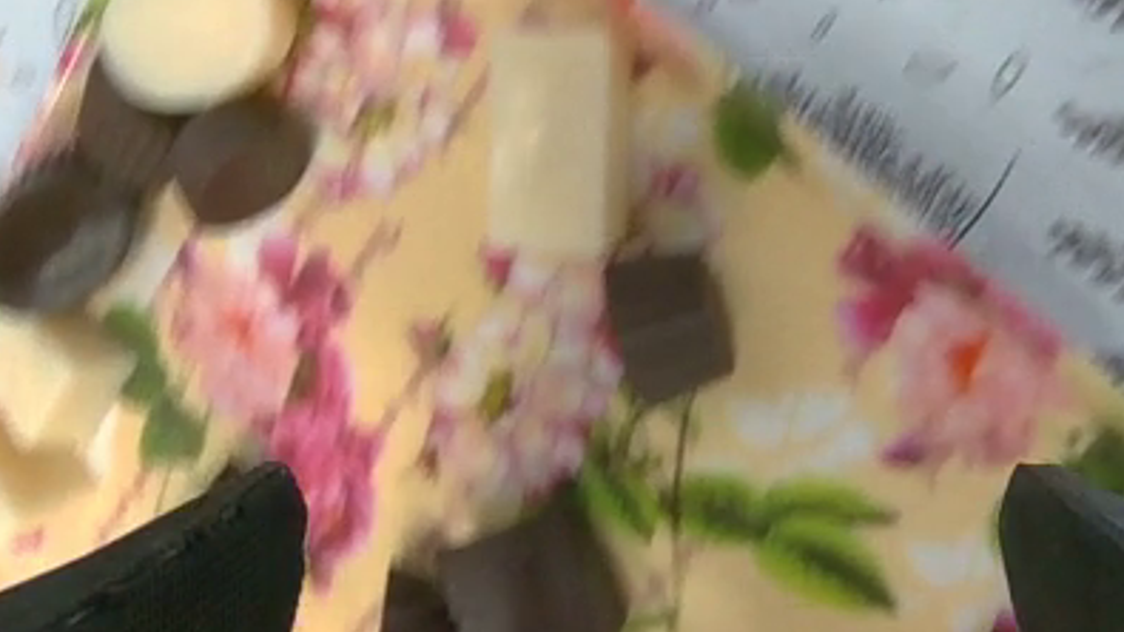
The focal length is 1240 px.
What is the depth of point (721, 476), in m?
0.21
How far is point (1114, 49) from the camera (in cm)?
18.4
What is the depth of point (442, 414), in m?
0.23
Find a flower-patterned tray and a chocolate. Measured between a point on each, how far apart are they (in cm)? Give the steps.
Flower-patterned tray: at (371, 351), depth ~ 23.4 cm
Chocolate: at (672, 331), depth ~ 19.6 cm
Gap in the image plane ~ 5.7 cm
Depth gap = 23.4 - 19.6 = 3.8 cm
Straight-line distance = sqrt(gap in the image plane**2 + depth gap**2) = sqrt(5.7**2 + 3.8**2) = 6.9 cm
